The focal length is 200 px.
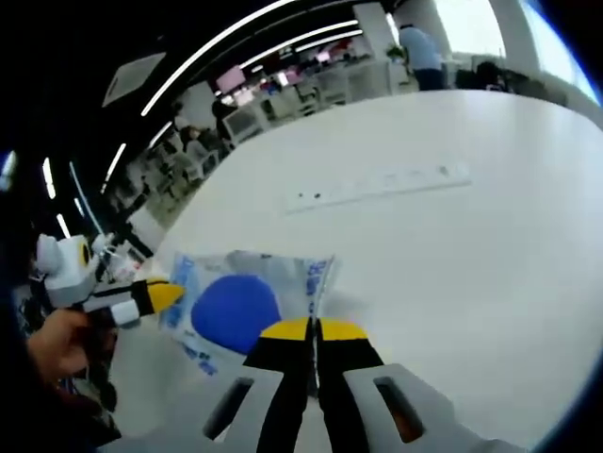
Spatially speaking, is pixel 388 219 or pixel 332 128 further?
pixel 332 128

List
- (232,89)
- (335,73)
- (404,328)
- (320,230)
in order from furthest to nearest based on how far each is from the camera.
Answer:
(232,89) → (335,73) → (320,230) → (404,328)

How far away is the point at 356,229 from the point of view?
0.763 feet

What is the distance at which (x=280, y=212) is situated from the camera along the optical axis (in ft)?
1.045

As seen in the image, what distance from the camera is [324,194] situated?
0.305 metres

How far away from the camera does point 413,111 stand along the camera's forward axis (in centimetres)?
42.2

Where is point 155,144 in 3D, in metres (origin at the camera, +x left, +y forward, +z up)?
(3.917, 3.566, 2.143)

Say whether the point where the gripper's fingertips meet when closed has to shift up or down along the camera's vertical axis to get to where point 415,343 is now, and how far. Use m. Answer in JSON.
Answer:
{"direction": "down", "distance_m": 0.036}

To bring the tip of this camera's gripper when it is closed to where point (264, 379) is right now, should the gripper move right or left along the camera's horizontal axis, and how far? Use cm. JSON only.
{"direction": "left", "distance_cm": 2.7}

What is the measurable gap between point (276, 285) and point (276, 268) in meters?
0.016

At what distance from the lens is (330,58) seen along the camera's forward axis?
3.661 meters

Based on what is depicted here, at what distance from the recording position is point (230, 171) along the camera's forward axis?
2.024 ft

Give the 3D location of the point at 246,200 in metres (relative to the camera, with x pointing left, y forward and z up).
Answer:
(0.136, 0.402, 0.061)

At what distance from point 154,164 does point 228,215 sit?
4.911 meters

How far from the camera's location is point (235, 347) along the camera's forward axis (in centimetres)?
14.1

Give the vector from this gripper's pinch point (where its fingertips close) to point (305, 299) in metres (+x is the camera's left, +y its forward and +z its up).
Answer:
(0.015, 0.016, 0.003)

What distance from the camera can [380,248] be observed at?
202 mm

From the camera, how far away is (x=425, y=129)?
1.101 feet

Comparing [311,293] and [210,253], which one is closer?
[311,293]

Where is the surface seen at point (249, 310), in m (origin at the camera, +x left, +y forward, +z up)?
(0.053, 0.156, -0.070)

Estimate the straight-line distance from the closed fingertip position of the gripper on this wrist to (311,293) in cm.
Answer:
2.0

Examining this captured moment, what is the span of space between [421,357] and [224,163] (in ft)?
2.804

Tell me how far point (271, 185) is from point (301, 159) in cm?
9.7

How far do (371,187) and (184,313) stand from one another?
0.991 feet

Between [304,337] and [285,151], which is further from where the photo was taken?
[285,151]

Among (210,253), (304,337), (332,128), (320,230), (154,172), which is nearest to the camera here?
(304,337)

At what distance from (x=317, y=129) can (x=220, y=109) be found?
239.1 centimetres
